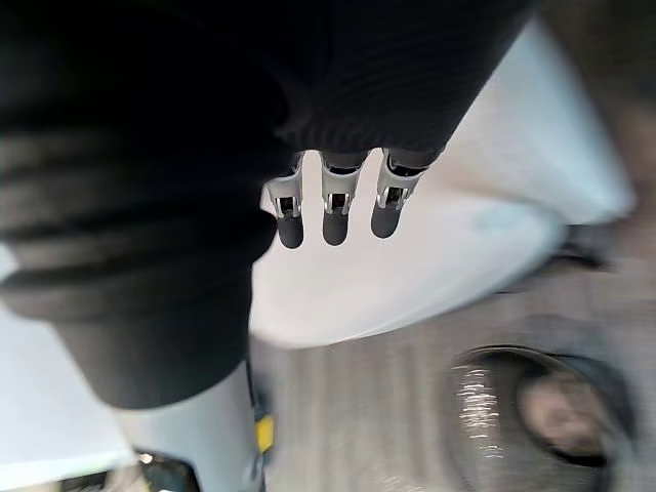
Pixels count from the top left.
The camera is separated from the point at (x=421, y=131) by 68 millimetres.
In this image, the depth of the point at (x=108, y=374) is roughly 61 millimetres.
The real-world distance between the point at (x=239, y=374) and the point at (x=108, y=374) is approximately 26 millimetres.
